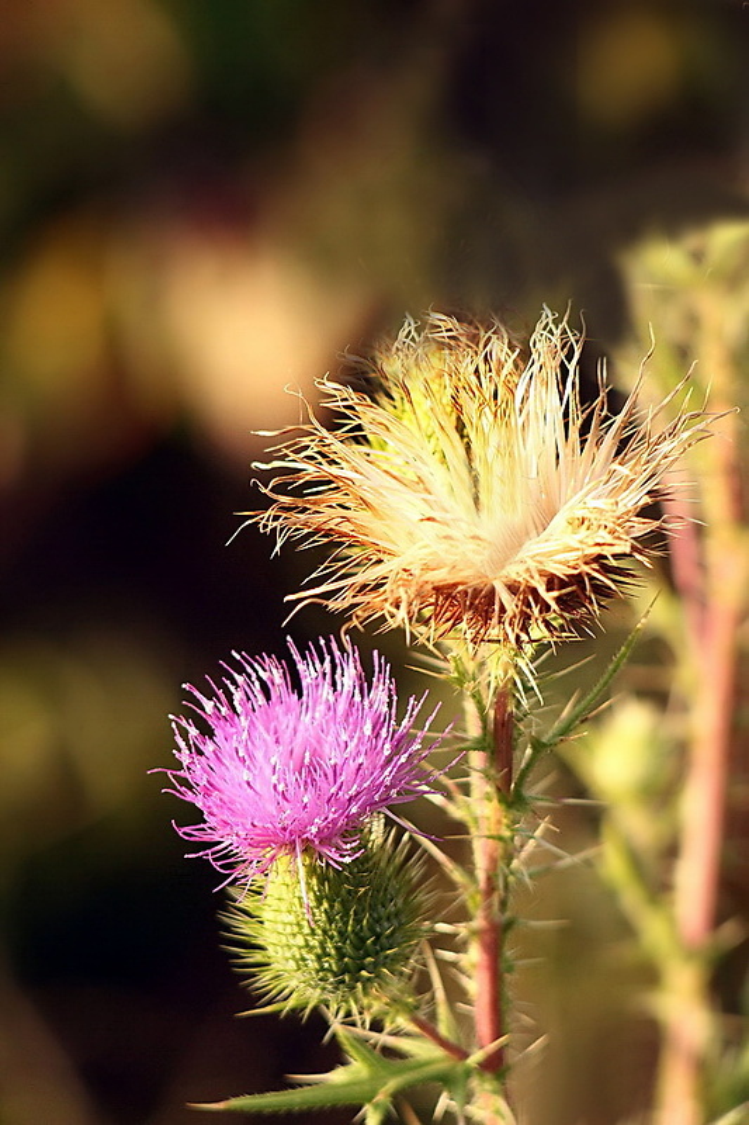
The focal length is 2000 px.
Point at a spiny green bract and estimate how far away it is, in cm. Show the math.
Position in the image: (335, 931)
Edge pixels: (238, 968), (425, 896)
Size in pixels = √((425 − 238)² + (968 − 896)²) = 200 px
Actual size ≈ 2.7 cm
Distance from the camera = focal length × actual size / size in pixels = 2000 × 2.7 / 200 = 27.0 cm
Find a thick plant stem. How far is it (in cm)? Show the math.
Position in the image: (491, 878)
Edge pixels: (488, 1069), (499, 689)
Size in pixels = √((499 − 488)² + (1069 − 689)²) = 380 px
Actual size ≈ 4.7 cm
Distance from the camera = focal length × actual size / size in pixels = 2000 × 4.7 / 380 = 24.7 cm
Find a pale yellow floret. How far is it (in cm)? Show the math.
Position in the image: (475, 488)
Edge pixels: (256, 518), (703, 433)
Size in pixels = √((703 − 256)² + (518 − 433)²) = 455 px
Actual size ≈ 5.6 cm
Distance from the camera = focal length × actual size / size in pixels = 2000 × 5.6 / 455 = 24.6 cm
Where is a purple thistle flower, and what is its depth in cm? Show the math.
Position in the image: (297, 758)
Edge pixels: (176, 826), (423, 699)
Size in pixels = √((423 − 176)² + (826 − 699)²) = 278 px
Actual size ≈ 3.6 cm
Distance from the camera = focal length × actual size / size in pixels = 2000 × 3.6 / 278 = 25.9 cm
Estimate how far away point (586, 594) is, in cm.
24.0
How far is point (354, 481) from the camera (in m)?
0.25
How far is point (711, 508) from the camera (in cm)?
33.4
